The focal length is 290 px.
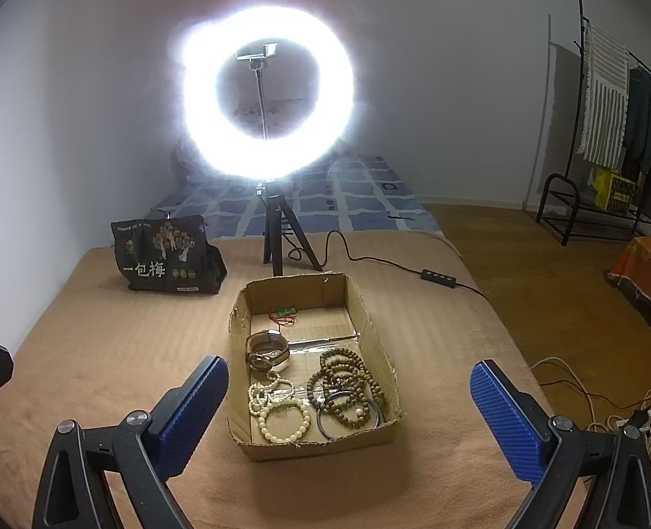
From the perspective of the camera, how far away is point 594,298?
0.924 m

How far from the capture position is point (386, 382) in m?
0.300

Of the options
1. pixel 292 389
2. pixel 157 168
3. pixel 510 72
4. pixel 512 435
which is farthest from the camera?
pixel 510 72

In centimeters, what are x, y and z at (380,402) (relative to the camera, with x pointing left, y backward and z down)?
(-6.2, -30.7, 16.0)

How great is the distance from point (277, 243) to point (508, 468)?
47.5cm

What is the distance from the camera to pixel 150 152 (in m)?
0.946

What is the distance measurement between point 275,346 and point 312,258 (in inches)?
8.51

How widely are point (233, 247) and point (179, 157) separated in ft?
2.477

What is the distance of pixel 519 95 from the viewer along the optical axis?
136.0 centimetres

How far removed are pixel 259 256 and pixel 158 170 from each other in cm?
78.0

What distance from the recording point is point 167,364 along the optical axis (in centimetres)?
37.2

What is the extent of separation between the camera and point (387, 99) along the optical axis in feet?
4.775

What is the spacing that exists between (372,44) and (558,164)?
5.202ft

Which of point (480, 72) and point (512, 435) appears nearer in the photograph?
point (512, 435)

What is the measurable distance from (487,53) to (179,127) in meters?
1.776

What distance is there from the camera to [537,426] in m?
0.057

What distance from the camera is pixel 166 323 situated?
0.446 m

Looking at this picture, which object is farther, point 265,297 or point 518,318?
point 518,318

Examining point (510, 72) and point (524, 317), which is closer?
point (524, 317)

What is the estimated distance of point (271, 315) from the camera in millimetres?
452

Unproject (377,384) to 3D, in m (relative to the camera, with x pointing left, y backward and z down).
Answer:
(-0.060, -0.322, 0.142)

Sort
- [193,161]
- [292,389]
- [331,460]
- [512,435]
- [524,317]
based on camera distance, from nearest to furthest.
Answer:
[512,435]
[331,460]
[292,389]
[524,317]
[193,161]

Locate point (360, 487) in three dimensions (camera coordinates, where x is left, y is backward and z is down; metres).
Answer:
(-0.031, -0.234, 0.228)
